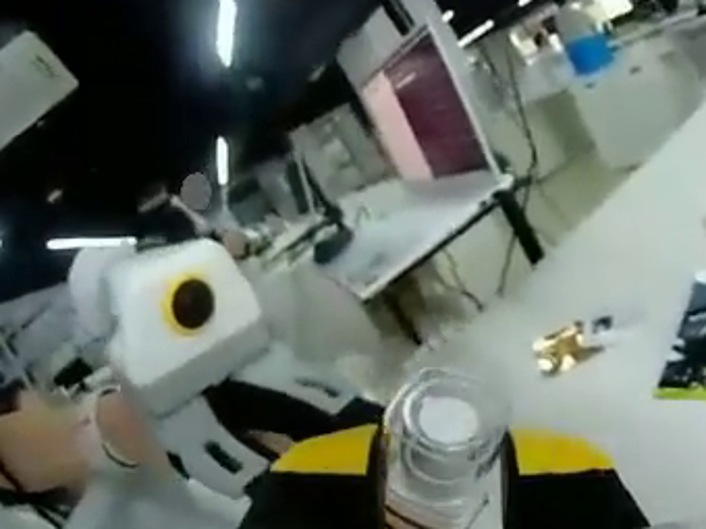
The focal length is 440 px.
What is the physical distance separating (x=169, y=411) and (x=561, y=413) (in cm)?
29.7

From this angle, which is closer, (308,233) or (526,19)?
(308,233)

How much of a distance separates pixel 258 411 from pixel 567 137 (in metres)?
3.75

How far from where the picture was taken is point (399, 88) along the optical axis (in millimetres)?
670

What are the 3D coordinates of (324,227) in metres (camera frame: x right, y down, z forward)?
(-0.095, -0.124, 1.478)

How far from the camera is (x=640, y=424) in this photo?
0.26 metres

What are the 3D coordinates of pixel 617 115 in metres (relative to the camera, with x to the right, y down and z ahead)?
(1.635, -0.947, 2.291)

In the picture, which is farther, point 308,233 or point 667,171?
point 308,233

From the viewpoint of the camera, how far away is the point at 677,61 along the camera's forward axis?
64.45 inches

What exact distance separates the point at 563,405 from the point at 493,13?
560.0 cm

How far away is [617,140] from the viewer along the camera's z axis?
2.42 metres

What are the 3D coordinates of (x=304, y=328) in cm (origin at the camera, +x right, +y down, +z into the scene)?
(-21.6, 27.7, 189.7)

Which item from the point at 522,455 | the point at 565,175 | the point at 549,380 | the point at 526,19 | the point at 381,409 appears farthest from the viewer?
the point at 526,19

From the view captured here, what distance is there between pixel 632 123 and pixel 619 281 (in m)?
2.44

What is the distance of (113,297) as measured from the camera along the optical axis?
0.18 m

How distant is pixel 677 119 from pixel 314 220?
207.6 centimetres

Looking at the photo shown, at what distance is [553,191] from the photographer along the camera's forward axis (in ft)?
10.15

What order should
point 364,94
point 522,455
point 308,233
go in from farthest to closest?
point 308,233 > point 364,94 > point 522,455

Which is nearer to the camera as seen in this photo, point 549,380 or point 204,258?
point 204,258

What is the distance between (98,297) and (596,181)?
3.20 m

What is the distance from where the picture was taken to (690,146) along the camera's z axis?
23.34 inches

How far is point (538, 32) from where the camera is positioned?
4.36 m

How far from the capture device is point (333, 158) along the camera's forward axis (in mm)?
5522
